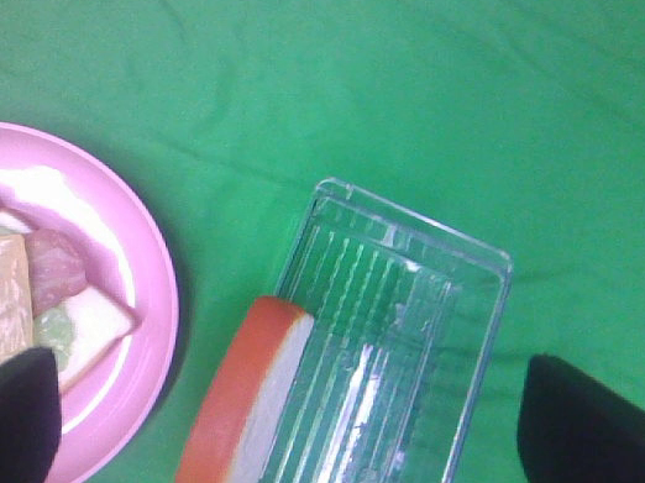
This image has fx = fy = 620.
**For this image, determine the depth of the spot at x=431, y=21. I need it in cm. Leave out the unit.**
44.7

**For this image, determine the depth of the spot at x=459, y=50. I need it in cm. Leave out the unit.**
45.0

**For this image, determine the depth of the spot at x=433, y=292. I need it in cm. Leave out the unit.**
42.1

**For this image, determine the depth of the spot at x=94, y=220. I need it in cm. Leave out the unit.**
36.0

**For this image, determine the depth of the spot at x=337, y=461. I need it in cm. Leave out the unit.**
38.9

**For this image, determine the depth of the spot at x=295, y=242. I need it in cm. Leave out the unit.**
39.8

